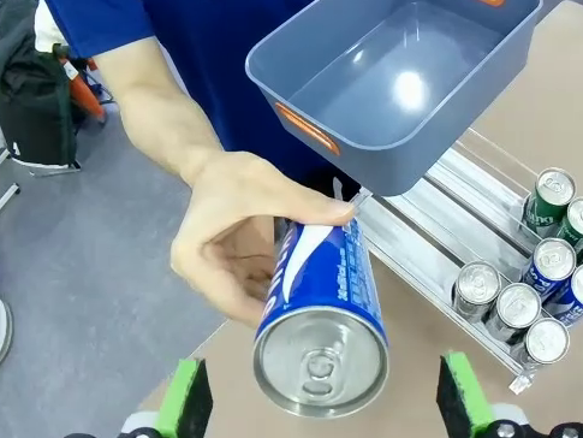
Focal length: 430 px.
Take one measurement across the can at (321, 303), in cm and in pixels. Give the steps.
Physical span ≈ 9.6 cm
Edge pixels: (321, 226), (321, 418)
Span in pixels = 418 − 226 = 192 px
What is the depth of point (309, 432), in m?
0.557
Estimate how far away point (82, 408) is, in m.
1.540
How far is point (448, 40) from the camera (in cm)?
47.3
